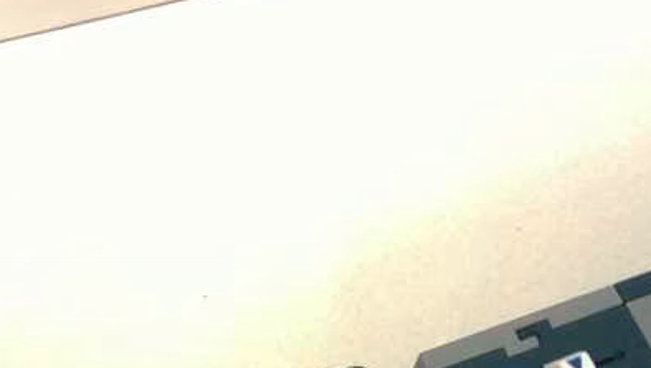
Question: How far is it from the top slider at [570, 365] over to point [450, 367]? Answer in a sentence.
Answer: I'd say 5.1 centimetres.

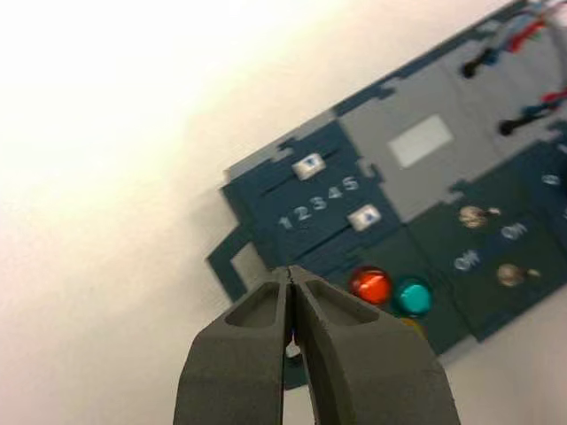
Question: How far is it from the top slider at [307, 165] over to point [284, 218]? Answer in a sentence.
Answer: I'd say 4.5 centimetres.

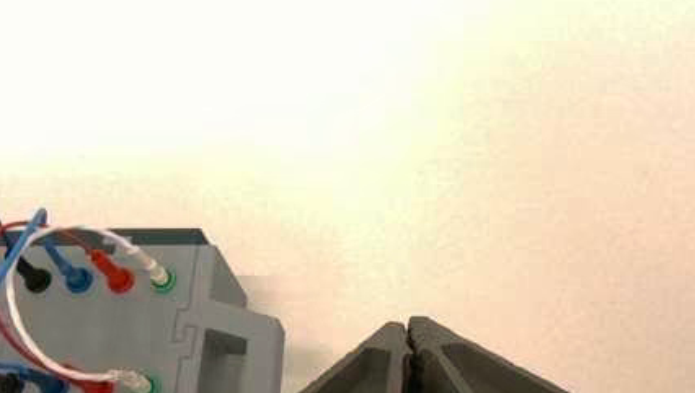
Question: How far is it from point [62, 28] over to point [643, 349]? Answer in a sentence.
Answer: I'd say 50.2 centimetres.

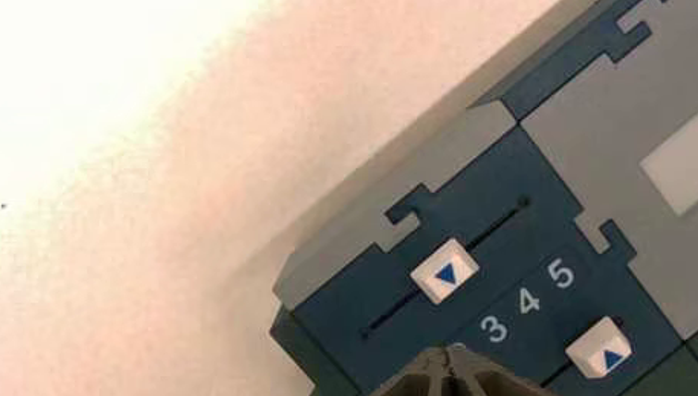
Question: How far is it from point [397, 92] over to the top slider at [443, 272]? Answer in a sentence.
Answer: I'd say 11.6 centimetres.

